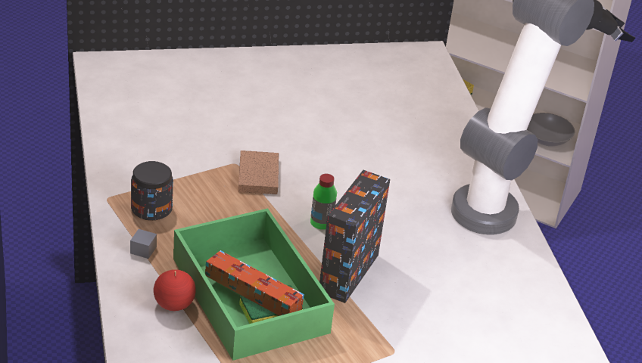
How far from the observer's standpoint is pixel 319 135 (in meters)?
2.98

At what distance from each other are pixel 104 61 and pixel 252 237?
73.7 cm

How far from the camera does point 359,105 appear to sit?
3.09m

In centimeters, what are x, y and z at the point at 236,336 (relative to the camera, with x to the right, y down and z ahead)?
(-15.1, 27.9, 235.7)

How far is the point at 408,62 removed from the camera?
10.710 feet

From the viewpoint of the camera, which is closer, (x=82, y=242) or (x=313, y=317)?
(x=313, y=317)

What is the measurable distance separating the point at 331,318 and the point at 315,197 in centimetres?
32.3

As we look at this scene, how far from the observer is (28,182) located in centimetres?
394.2

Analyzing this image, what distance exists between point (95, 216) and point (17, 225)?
1.18m

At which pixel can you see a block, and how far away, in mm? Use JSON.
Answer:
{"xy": [143, 243], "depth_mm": 2573}

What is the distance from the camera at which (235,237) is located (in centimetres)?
262.9

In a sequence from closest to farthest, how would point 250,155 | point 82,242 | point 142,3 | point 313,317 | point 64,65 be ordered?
point 313,317
point 250,155
point 142,3
point 82,242
point 64,65

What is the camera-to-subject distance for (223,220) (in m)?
2.59

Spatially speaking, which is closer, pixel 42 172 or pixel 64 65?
pixel 42 172

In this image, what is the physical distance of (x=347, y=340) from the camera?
8.068 ft

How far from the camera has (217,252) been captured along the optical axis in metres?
2.62

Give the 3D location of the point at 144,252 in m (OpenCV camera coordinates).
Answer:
(-0.348, 0.141, 2.585)

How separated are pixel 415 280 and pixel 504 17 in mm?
1575
